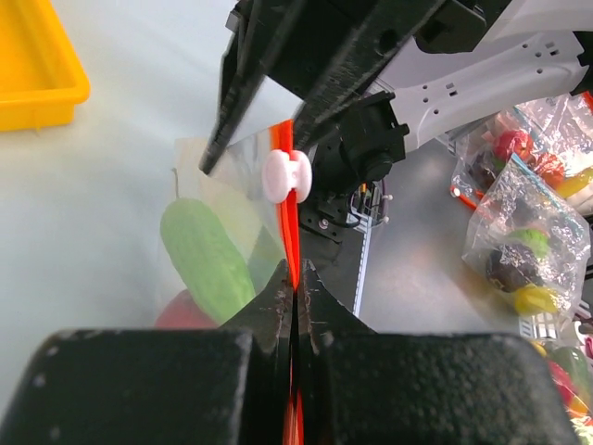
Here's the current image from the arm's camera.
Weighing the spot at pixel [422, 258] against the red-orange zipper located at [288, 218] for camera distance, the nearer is the red-orange zipper located at [288, 218].
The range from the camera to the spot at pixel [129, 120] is 42.8cm.
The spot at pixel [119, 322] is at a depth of 33.5cm.
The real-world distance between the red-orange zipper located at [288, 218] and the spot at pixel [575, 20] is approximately 32.9cm.
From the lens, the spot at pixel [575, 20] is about 29.1cm away.
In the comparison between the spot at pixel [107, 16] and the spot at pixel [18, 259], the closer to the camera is the spot at pixel [18, 259].
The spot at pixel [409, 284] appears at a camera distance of 53.9cm.
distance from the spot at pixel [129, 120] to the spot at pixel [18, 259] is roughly 19.6cm
